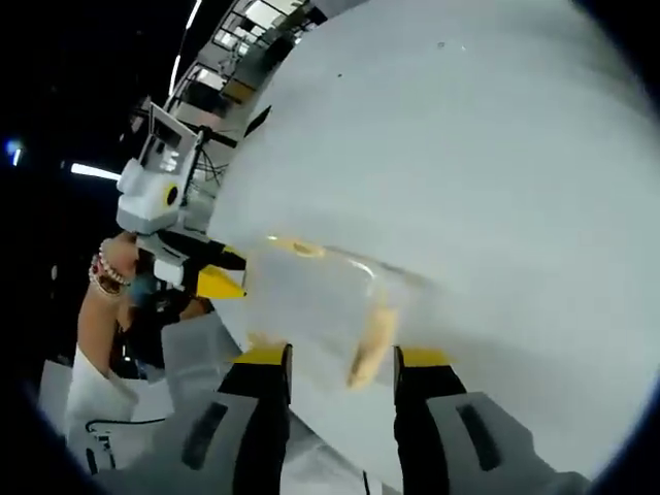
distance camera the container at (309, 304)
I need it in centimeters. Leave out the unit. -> 27.0
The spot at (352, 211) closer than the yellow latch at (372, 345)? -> no
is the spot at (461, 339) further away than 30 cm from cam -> no
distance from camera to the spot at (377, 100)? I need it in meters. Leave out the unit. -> 0.257
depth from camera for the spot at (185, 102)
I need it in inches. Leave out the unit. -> 123.7
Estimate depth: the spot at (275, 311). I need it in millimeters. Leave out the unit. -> 315
